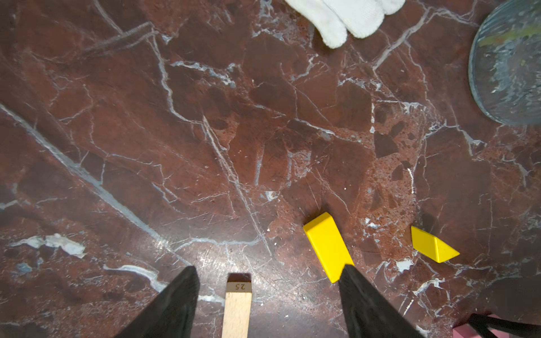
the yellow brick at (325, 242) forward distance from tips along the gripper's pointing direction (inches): 3
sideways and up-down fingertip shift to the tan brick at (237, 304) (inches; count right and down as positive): [-1, +4]
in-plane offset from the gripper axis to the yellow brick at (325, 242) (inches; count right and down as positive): [+2, +2]
